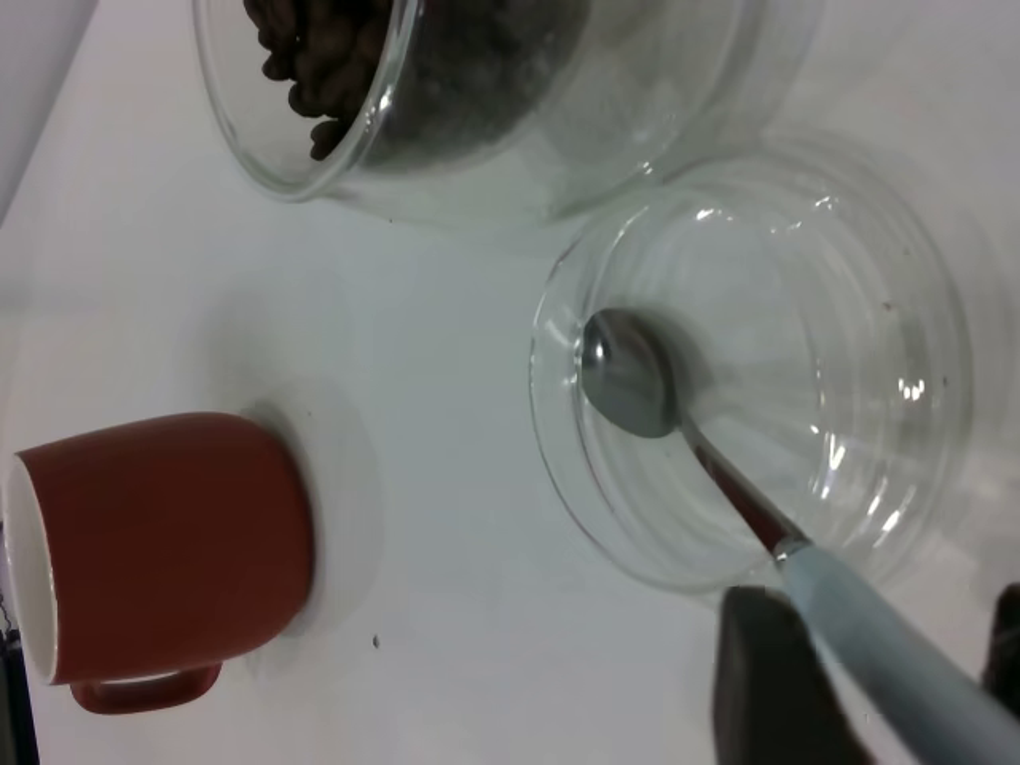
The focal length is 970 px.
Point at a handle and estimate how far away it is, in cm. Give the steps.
Pixel: (168, 692)
Opposite edges: (79, 702), (214, 682)
Apparent size = sqrt((214 - 79)^2 + (702 - 682)^2) = 136 px
Real size: about 5.2 cm
Distance = focal length * real size / apparent size = 970 * 5.2 / 136 = 37.1 cm
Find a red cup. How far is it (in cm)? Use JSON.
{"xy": [156, 534], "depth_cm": 31.5}
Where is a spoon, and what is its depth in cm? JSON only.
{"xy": [635, 397], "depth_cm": 20.4}
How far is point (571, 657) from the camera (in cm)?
24.2
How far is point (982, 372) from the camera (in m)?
0.153
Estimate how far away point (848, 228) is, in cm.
16.9
